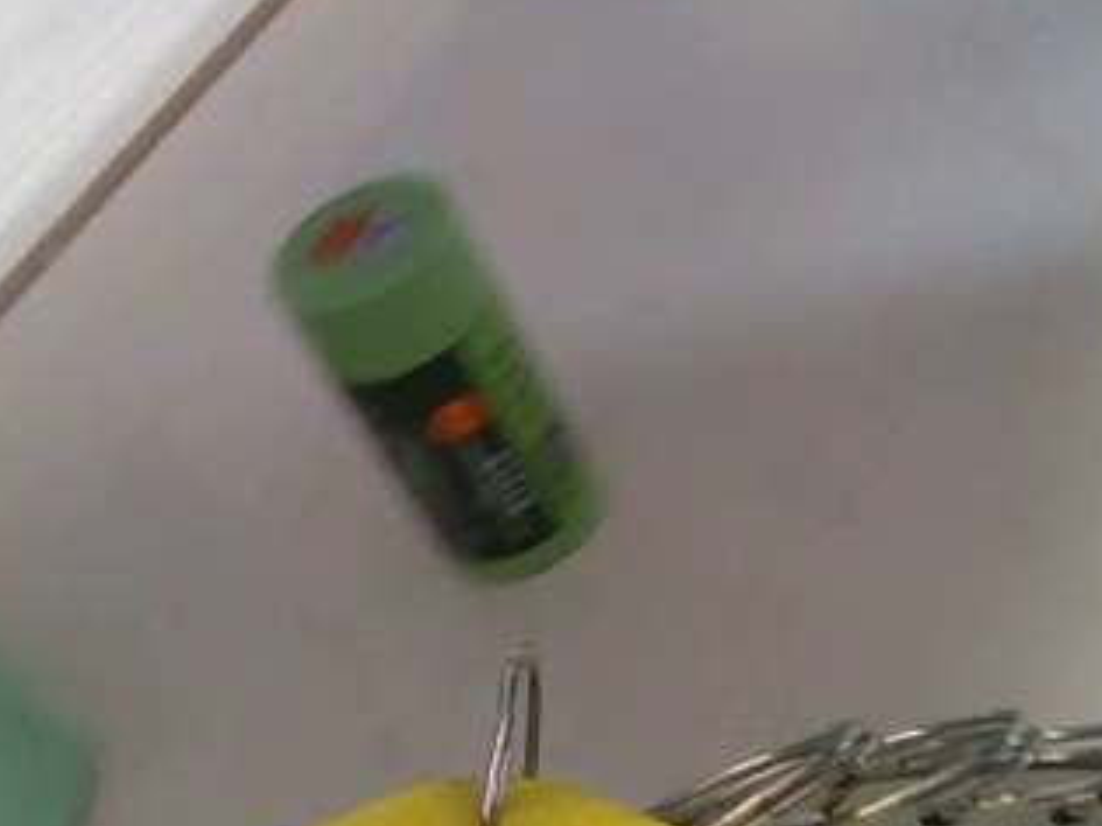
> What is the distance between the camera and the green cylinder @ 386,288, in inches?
Depth: 12.6 inches.
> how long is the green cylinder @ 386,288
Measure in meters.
That's around 0.114 meters.
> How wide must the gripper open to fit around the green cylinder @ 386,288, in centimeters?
4.3 centimeters or so.
